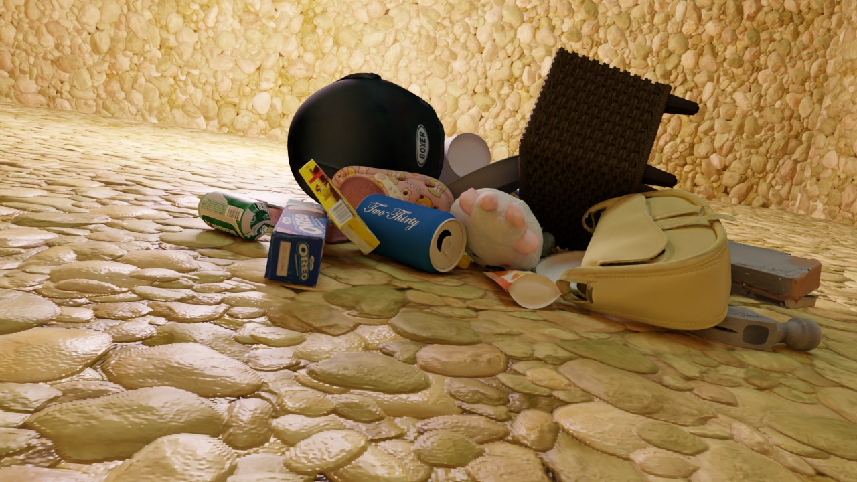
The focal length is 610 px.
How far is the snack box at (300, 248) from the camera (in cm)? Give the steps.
Edge pixels: (304, 201), (290, 284)
Real span ~ 10.1 cm
Span in the image = sqrt((304 - 290)**2 + (284 - 201)**2) = 84 px
Distance from the camera = focal length * real span / span in the image = 610 * 10.1 / 84 = 73.3 cm
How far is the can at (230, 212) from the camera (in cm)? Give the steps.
Edge pixels: (197, 206), (271, 225)
Real span ~ 10.2 cm
Span in the image = sqrt((271 - 197)**2 + (225 - 206)**2) = 76 px
Distance from the camera = focal length * real span / span in the image = 610 * 10.2 / 76 = 81.9 cm
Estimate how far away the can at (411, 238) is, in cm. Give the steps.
Edge pixels: (356, 212), (466, 240)
Real span ~ 14.9 cm
Span in the image = sqrt((466 - 356)**2 + (240 - 212)**2) = 114 px
Distance from the camera = focal length * real span / span in the image = 610 * 14.9 / 114 = 79.7 cm
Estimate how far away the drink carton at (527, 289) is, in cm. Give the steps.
Edge pixels: (484, 273), (560, 293)
Real span ~ 9.5 cm
Span in the image = sqrt((560 - 484)**2 + (293 - 273)**2) = 79 px
Distance from the camera = focal length * real span / span in the image = 610 * 9.5 / 79 = 73.4 cm
